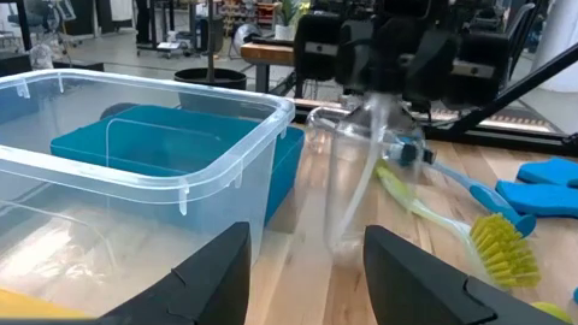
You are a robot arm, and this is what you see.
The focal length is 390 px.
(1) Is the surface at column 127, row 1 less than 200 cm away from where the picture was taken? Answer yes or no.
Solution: No.
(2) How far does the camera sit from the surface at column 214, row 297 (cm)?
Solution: Close to 6.4 cm.
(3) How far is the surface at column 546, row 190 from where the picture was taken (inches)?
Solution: Looks like 20.4 in.
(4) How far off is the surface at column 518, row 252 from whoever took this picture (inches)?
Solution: 13.3 in or so.
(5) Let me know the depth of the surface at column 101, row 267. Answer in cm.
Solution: Looks like 26.5 cm.
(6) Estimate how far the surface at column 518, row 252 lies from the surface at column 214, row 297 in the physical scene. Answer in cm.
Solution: Around 35.2 cm, point to point.
